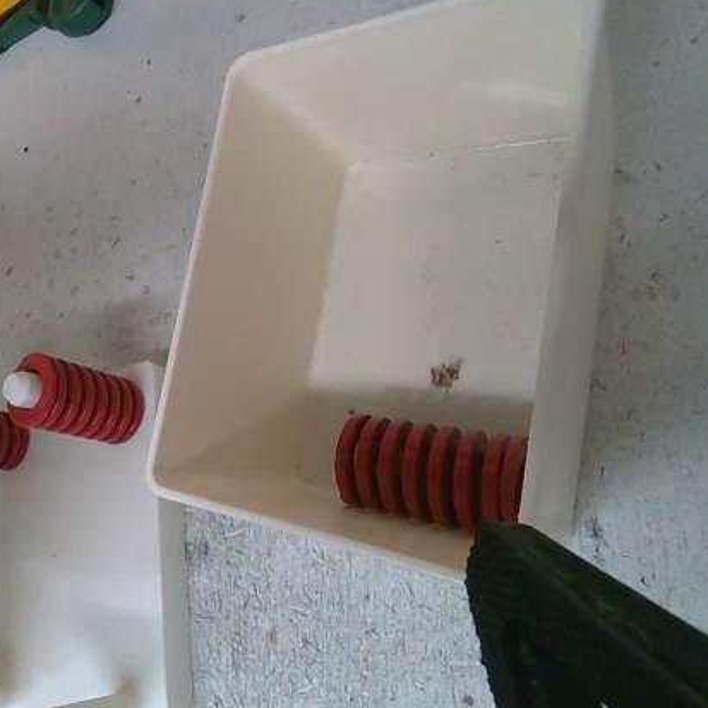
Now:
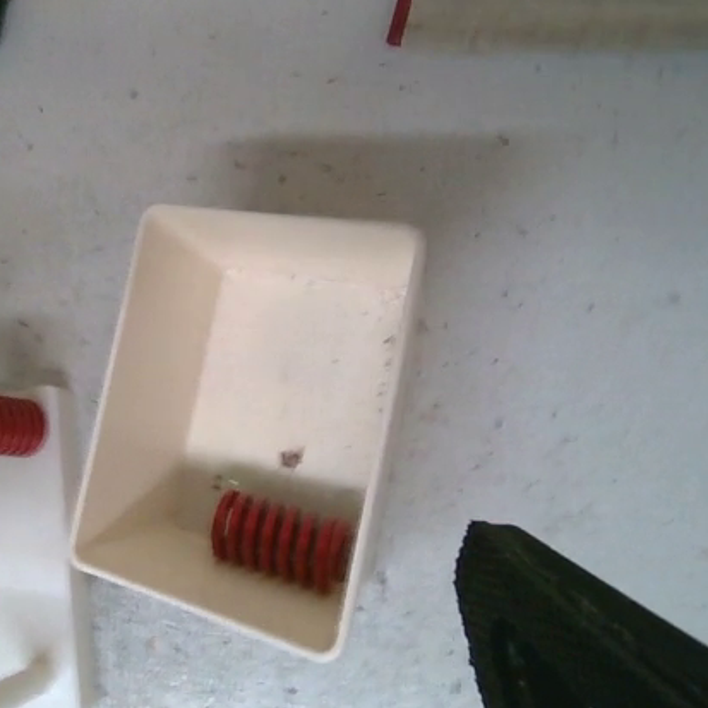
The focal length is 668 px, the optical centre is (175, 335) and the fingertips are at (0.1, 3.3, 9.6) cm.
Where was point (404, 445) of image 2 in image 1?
[610, 336]
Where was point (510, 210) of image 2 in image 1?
out of view
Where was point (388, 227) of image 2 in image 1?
out of view
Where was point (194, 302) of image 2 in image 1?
[307, 198]
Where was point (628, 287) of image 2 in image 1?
out of view
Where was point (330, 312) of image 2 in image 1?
[485, 186]
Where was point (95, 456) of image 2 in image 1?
[174, 365]
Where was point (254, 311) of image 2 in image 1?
[387, 205]
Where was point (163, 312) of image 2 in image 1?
[264, 199]
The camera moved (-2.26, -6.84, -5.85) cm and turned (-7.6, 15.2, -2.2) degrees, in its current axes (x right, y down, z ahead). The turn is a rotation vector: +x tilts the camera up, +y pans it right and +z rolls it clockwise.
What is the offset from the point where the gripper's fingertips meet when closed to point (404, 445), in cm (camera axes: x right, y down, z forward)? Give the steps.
Same point in image 1: (610, 336)
Lens distortion: small
With the camera's turn undone = (610, 336) rotated by (7.6, -15.2, 2.2) degrees = (393, 263)
Shift in y = 263 - 445 = -182 px
Pixels from centre = 263 - 335 = -72 px
Depth = (focal length × move down - pixels from centre × move ahead) / shift = (668 × (-6.84) - (-72) × (-5.85)) / (-182) = (-4569.12 - 421.2) / (-182) = -4990.32 / (-182) = 27.4 cm
Right of the camera = (x - centre x) × depth / focal length = (404 - 175) × 27.4 / 668 = 9.4 cm
Down from the camera = (y - centre y) × depth / focal length = (445 - 335) × 27.4 / 668 = 4.5 cm
From the fingertips = (right, down, depth) - fingertips = (9.4, 4.5, 27.4) - (0.1, 3.3, 9.6) = (9.3, 1.2, 17.8) cm
If I closed now, would that point be between the fingertips? no
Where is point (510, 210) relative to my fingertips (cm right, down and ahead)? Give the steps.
Same point in image 1: out of view, so can't triangulate
Depth by eye ≈ 27.2 cm
Right of the camera ≈ 13.8 cm
Down from the camera ≈ -5.1 cm
From the fingertips = (right, down, depth) - fingertips = (13.8, -5.1, 27.2) - (0.1, 3.3, 9.6) = (13.7, -8.4, 17.6) cm
If I closed now, would that point be between the fingertips? no
